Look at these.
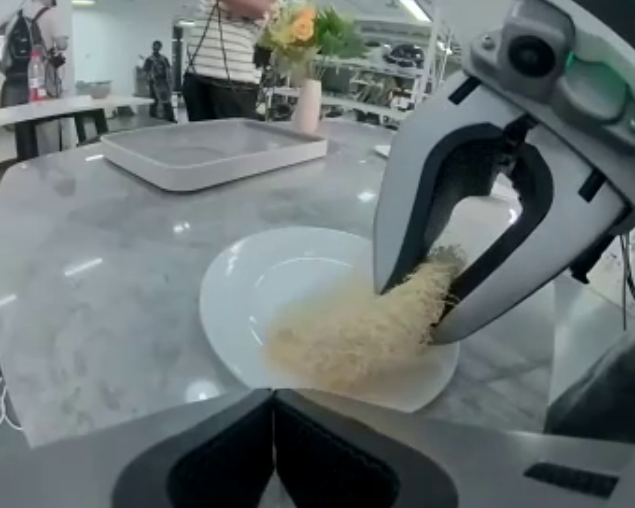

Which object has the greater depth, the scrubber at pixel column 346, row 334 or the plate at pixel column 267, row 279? The more distant is the plate.
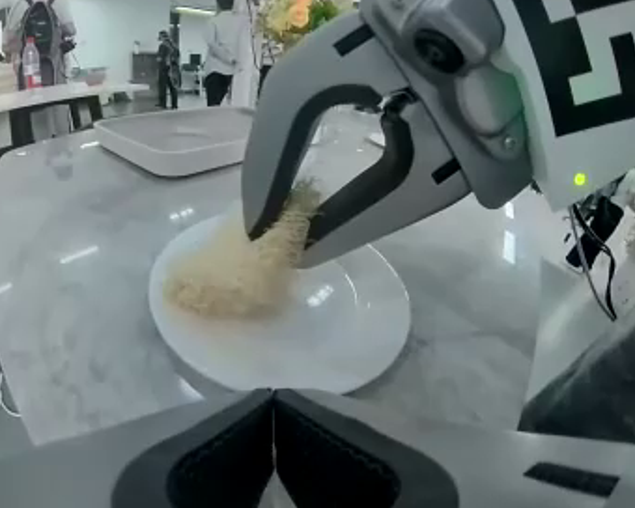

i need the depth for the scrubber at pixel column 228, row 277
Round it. Looks like 13 centimetres.
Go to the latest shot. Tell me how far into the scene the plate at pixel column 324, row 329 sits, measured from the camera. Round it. About 15 centimetres from the camera.
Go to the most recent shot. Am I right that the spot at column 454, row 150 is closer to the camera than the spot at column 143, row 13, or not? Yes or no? Yes
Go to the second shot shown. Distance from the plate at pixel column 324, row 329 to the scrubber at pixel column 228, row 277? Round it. About 6 centimetres.
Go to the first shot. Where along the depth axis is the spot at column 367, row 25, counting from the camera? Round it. 228 centimetres.
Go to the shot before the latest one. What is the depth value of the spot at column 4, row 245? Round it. It's about 14 centimetres away.
